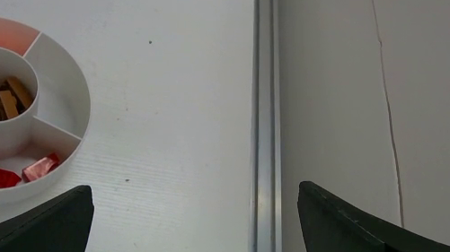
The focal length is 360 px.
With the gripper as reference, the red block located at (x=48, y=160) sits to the left.
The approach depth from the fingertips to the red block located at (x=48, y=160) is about 12 centimetres.
